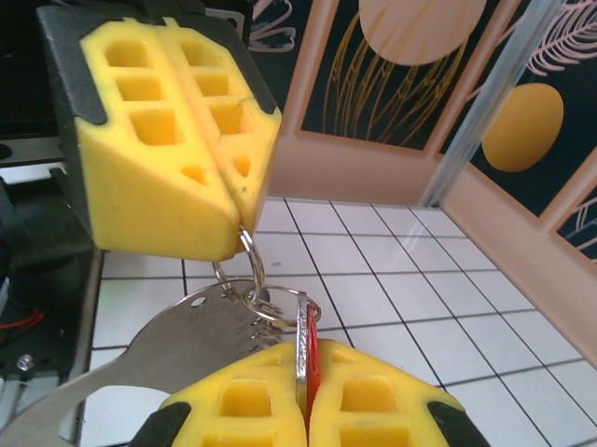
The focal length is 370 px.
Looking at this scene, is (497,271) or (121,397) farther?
(497,271)

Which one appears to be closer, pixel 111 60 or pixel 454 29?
pixel 111 60

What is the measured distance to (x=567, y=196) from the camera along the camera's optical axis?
2.152ft

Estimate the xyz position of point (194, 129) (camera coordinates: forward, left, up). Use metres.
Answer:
(0.085, 0.024, 0.023)

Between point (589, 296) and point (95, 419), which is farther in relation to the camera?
point (589, 296)

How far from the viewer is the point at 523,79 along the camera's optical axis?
73.7cm

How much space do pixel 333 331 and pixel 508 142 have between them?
1.887ft

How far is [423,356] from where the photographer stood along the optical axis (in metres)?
0.493

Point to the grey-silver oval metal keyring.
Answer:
[257, 272]

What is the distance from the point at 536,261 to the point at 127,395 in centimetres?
72.3

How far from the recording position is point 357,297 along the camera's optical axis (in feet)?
1.802

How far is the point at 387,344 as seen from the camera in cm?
49.3

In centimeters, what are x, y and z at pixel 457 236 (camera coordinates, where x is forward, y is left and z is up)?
(79.1, -34.3, -1.9)

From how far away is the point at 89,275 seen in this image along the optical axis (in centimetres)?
44.2

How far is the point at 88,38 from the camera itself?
8.6 cm

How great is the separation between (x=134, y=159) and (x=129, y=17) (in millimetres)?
52

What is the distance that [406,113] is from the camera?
0.768 metres

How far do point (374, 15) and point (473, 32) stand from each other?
215 millimetres
